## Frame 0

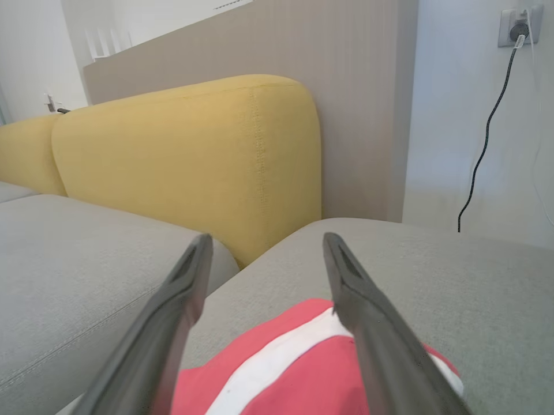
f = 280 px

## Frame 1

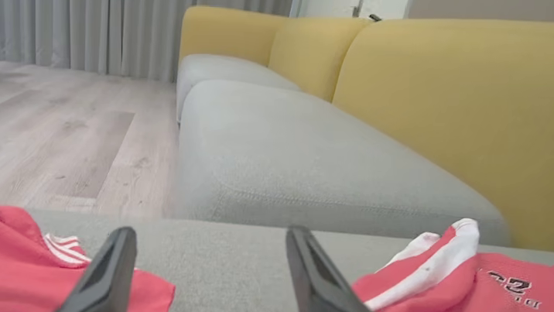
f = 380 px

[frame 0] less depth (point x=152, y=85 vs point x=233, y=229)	Point x=233, y=229.
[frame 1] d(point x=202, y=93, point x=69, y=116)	1.049 meters.
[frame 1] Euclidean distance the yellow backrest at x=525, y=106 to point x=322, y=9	2.193 meters.
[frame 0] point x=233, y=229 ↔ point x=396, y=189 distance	0.513 meters.
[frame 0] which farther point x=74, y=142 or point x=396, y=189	Point x=74, y=142.
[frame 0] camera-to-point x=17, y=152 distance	1.390 meters.
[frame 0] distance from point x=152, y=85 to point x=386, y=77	0.917 meters.
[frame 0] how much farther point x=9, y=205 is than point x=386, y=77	0.287 meters.
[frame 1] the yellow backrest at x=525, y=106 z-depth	0.822 meters.
